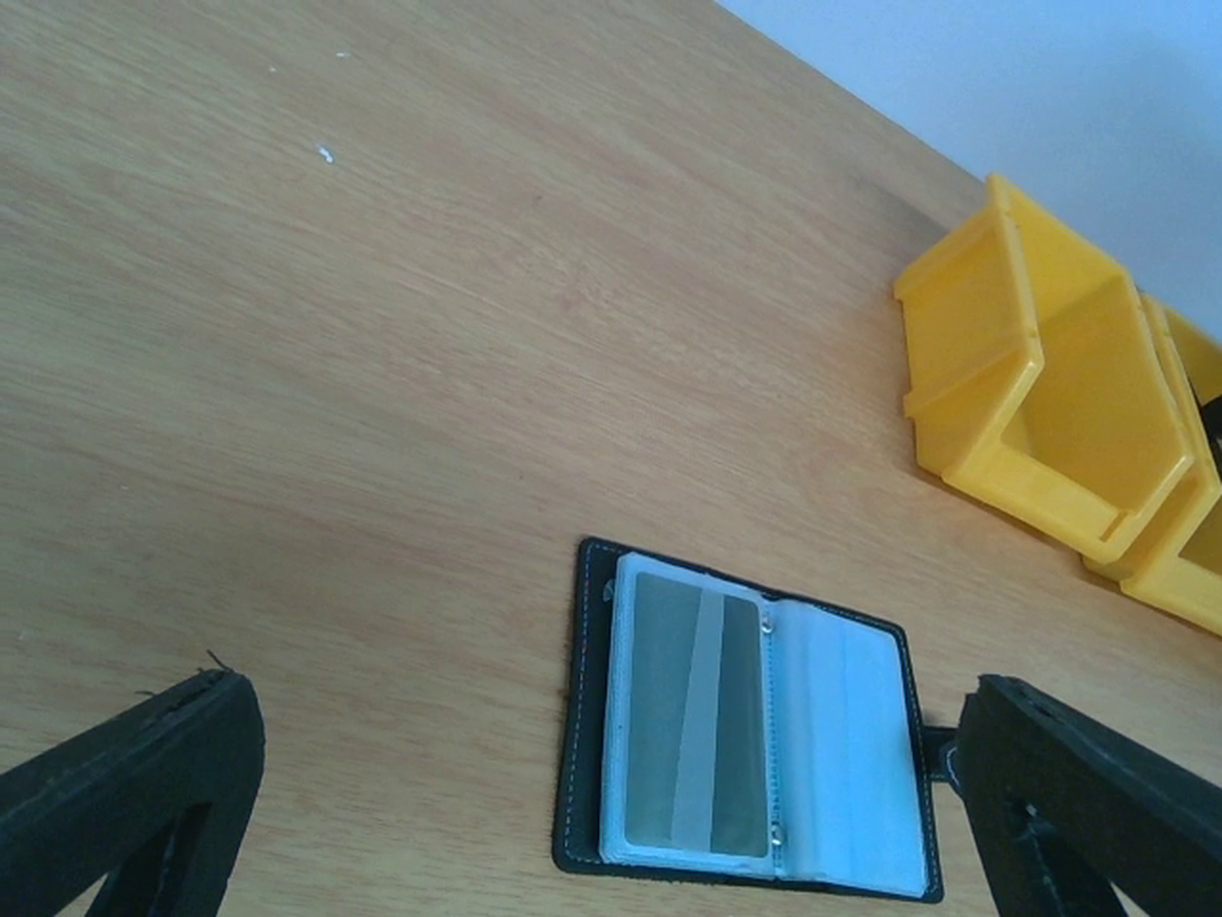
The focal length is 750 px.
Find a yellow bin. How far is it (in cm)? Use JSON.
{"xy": [1041, 409], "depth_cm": 45.5}
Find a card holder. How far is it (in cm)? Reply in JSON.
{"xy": [745, 749], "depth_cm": 24.9}
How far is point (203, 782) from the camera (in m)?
0.08
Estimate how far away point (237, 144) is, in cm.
27.1
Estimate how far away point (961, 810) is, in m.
0.29
